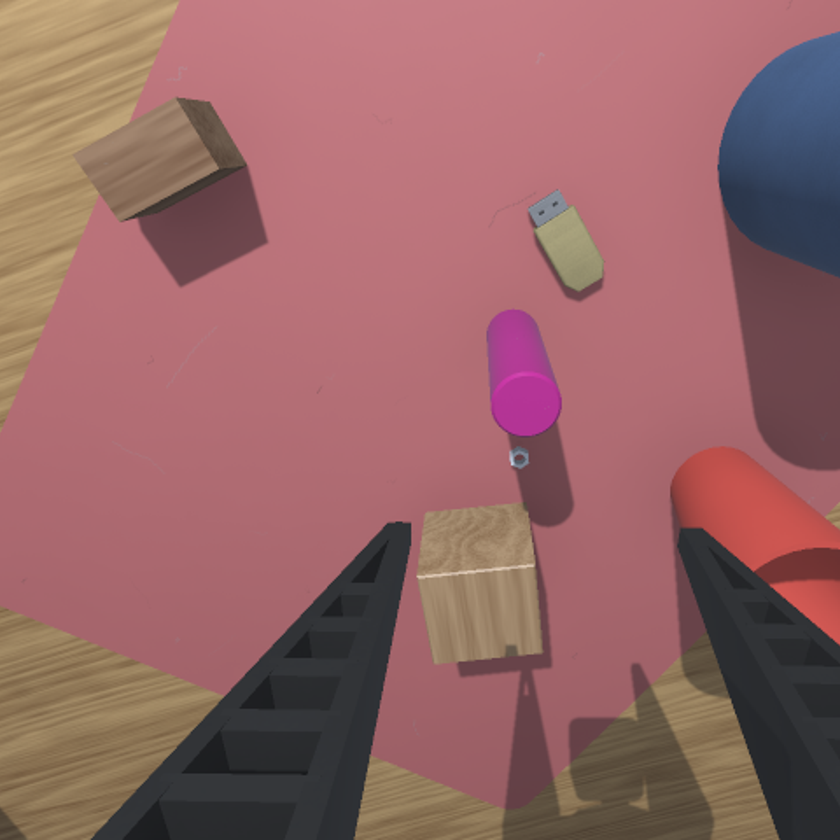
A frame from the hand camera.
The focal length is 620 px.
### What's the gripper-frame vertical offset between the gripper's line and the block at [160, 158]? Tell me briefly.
You need 7 cm up.

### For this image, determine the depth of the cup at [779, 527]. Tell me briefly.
Depth: 25 cm.

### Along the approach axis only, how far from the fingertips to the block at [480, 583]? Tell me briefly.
Around 13 cm forward.

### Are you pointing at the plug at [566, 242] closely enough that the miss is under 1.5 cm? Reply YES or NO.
NO

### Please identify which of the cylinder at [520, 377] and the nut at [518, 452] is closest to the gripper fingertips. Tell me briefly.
Closest is the cylinder.

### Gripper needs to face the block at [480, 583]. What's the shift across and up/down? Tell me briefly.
Jog 2 cm to the left and 12 cm down.

